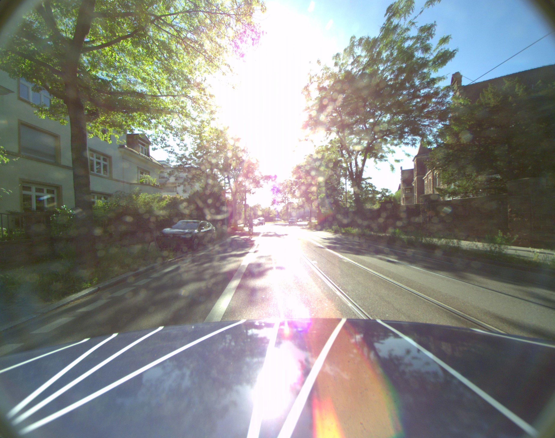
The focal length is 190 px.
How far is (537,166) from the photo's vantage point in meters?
11.3

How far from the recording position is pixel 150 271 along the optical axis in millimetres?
6519

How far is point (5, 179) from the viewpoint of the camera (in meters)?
9.84

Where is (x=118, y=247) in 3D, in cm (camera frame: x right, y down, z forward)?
(-866, 144, 1052)

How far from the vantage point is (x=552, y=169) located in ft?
34.5

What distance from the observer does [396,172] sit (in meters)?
17.1

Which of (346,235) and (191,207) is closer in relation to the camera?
(346,235)

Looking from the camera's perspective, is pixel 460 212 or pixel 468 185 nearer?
pixel 460 212

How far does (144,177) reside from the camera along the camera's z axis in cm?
2090

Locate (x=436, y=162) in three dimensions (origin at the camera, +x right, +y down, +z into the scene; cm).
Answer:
(1135, -425, 1400)

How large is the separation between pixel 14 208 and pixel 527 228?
2384 cm

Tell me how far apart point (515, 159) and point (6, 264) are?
22350mm

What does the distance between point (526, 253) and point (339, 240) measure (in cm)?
837

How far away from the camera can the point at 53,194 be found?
12.3 meters

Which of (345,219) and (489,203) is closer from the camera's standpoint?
(489,203)

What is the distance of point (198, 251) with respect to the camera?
1096 centimetres

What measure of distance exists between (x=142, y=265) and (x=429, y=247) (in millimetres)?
11573

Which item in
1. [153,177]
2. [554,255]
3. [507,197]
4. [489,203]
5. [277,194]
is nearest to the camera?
[554,255]

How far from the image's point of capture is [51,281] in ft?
15.3

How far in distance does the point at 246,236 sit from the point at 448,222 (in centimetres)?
1563

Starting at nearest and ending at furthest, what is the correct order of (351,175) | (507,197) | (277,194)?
(507,197) < (351,175) < (277,194)

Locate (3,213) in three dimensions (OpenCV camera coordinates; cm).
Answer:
(-1376, -38, 974)

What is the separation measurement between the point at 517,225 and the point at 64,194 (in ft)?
79.8
